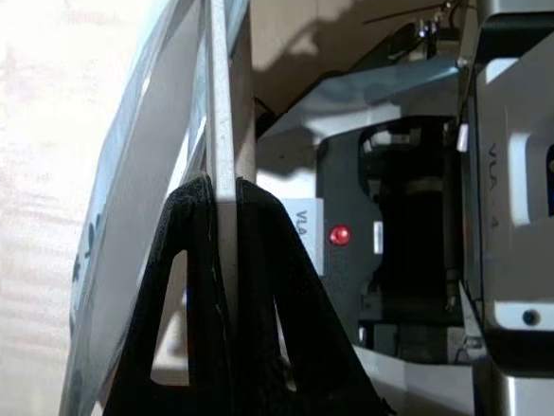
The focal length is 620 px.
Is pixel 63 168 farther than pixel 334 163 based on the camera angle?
No

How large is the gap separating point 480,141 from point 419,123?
42.5cm

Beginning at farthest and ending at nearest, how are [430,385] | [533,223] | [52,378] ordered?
[430,385] > [533,223] > [52,378]

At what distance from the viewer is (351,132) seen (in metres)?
0.874

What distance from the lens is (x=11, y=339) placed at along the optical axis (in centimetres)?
29.8

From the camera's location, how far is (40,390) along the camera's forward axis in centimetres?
29.6

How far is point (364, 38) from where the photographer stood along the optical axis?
3.846 feet

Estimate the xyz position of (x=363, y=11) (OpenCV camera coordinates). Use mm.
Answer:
(150, -359, 1179)

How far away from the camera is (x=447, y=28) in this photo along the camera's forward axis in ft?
1.922

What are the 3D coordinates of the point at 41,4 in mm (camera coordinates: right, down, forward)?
(-130, -113, 324)

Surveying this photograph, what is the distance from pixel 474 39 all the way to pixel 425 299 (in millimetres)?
467

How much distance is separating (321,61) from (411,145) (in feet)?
0.969

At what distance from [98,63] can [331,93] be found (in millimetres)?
585

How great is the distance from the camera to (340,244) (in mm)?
846

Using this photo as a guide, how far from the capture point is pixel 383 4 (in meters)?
1.187

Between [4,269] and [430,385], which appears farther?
[430,385]

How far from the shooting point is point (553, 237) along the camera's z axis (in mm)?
389

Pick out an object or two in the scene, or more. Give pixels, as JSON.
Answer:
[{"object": "packet", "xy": [218, 59]}]
